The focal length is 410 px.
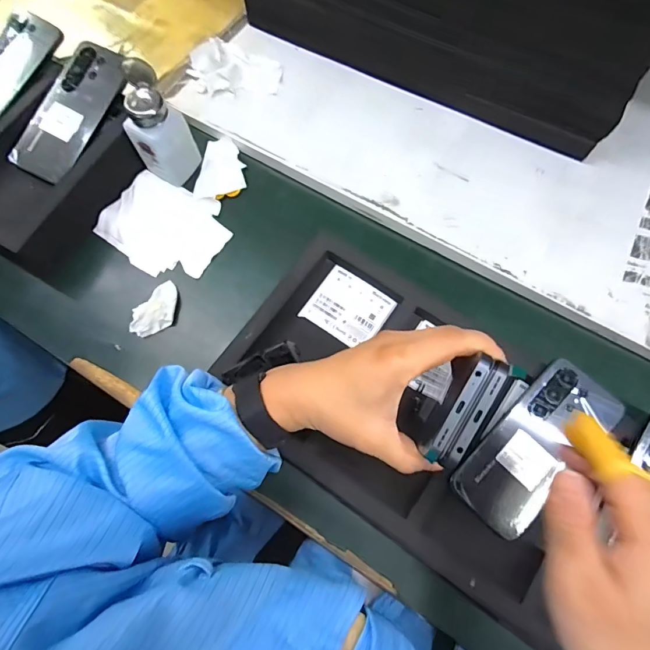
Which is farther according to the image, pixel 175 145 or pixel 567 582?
pixel 175 145

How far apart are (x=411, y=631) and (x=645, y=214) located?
53.2cm

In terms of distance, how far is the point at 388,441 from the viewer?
0.276 m

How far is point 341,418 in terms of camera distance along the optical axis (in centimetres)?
28.0

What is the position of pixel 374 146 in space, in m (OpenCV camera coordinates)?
(0.062, -0.224, 0.513)

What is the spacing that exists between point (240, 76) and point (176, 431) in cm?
47.6

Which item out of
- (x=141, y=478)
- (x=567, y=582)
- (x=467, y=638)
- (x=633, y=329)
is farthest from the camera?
(x=633, y=329)

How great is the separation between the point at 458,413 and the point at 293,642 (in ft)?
0.545

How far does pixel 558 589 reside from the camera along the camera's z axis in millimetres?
214

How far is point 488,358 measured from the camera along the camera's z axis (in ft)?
0.843

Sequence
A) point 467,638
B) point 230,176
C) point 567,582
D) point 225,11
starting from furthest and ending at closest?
point 225,11, point 230,176, point 467,638, point 567,582

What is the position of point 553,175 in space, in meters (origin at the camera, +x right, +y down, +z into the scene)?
(0.279, -0.183, 0.501)

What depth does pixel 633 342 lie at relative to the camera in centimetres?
43.6

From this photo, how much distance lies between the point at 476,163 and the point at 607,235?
0.567 feet

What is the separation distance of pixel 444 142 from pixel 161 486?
489mm

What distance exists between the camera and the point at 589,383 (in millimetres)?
396

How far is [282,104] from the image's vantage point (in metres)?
0.536

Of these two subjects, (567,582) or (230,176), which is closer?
(567,582)

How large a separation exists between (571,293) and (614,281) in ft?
0.177

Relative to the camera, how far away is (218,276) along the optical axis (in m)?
0.483

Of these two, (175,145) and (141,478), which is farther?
(175,145)

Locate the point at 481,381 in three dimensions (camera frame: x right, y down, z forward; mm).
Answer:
(97, 35, 252)

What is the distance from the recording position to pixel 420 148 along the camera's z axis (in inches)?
20.17
